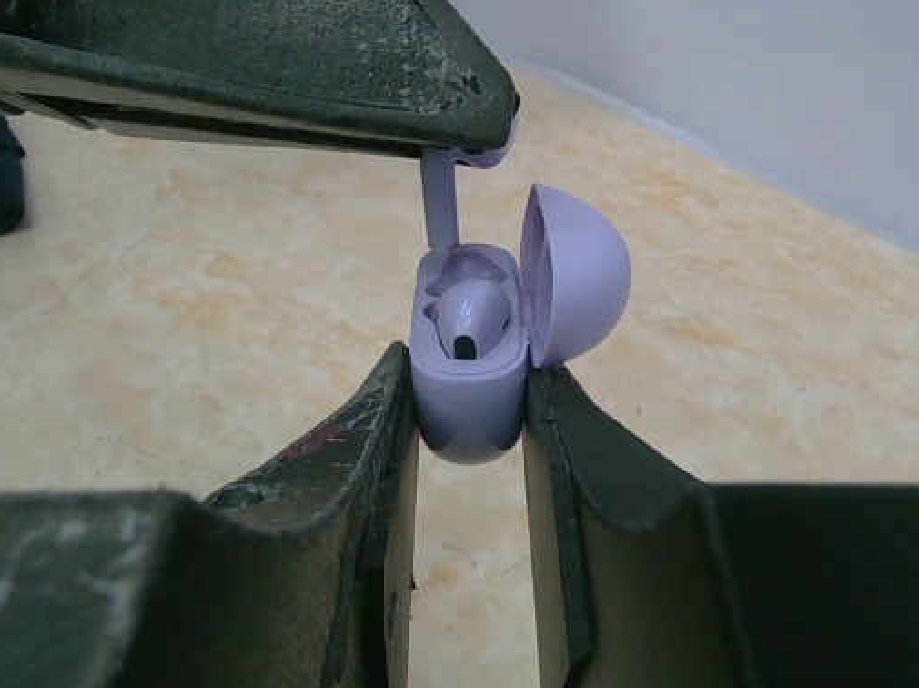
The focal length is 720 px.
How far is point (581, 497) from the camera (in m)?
0.073
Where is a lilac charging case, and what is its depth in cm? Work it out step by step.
Position in the image: (490, 319)
Edge pixels: (417, 410), (592, 208)
Apparent span = sqrt((592 - 417)^2 + (410 - 208)^2) = 267 px
Actual span: about 4.7 cm
Depth = focal length * actual span / apparent span = 720 * 4.7 / 267 = 12.7 cm
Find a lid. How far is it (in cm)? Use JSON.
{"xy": [575, 257], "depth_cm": 12.0}
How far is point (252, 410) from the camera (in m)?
0.371
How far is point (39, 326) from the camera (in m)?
0.403
